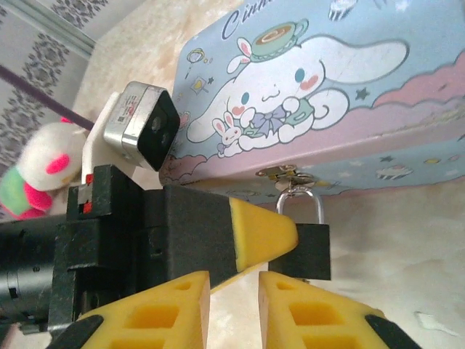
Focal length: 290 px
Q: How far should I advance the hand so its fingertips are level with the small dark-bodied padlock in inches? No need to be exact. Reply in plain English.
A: The forward distance from the fingertips along the tool axis to the small dark-bodied padlock is 2 inches.
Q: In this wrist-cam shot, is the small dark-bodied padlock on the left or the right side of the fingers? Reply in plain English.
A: In this image, the small dark-bodied padlock sits on the gripper's right.
